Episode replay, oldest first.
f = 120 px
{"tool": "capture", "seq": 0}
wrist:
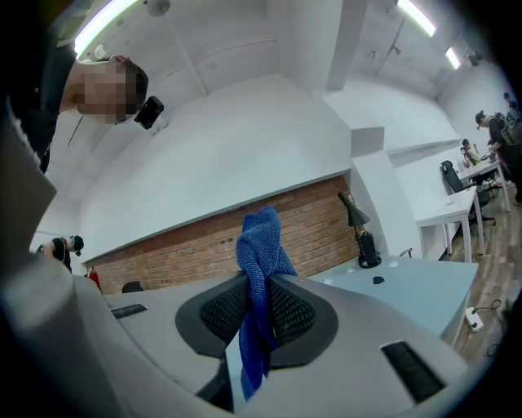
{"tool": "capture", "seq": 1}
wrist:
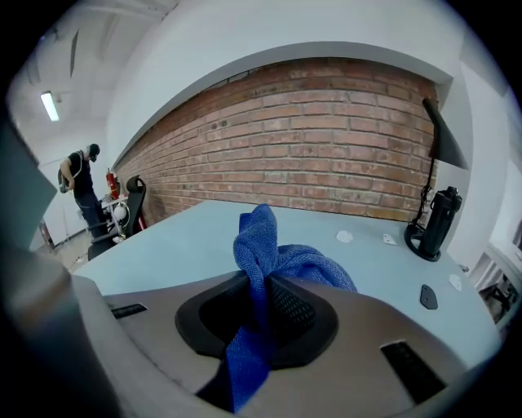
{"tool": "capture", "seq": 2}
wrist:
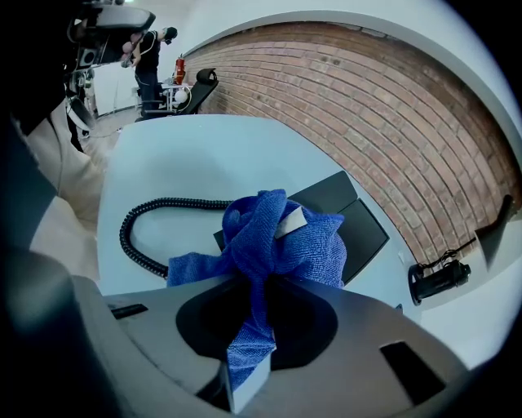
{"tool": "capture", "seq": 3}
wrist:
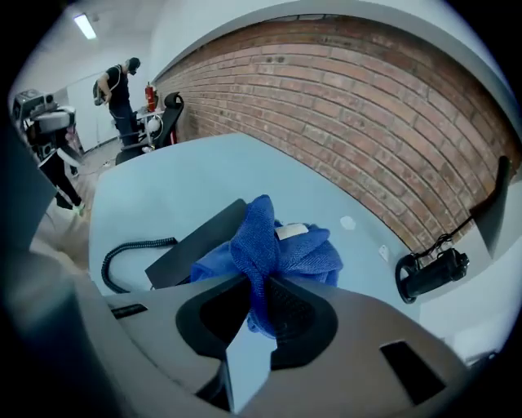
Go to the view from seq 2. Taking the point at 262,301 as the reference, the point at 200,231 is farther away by 7 centimeters.
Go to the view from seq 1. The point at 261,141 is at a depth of 54 centimeters.
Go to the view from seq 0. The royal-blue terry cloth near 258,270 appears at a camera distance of 9 centimeters.
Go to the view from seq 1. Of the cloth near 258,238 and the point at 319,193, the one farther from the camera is the point at 319,193.
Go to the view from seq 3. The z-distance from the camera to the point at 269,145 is 64 centimeters.
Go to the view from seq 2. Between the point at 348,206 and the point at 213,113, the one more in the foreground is the point at 348,206.
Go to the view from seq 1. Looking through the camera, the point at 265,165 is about 57 centimeters away.
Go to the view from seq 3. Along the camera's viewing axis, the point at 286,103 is 46 centimeters out.
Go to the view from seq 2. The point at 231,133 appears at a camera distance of 38 centimeters.
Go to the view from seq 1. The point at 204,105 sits 57 centimeters from the camera.
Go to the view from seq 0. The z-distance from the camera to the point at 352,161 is 78 centimeters.
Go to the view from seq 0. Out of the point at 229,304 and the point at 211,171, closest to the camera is the point at 229,304.
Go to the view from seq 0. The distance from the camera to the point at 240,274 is 9 centimeters.
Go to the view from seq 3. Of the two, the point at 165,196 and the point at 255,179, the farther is the point at 255,179.
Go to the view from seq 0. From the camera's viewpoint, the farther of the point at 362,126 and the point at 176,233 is the point at 176,233.
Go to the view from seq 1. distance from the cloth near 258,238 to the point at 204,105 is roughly 87 centimeters
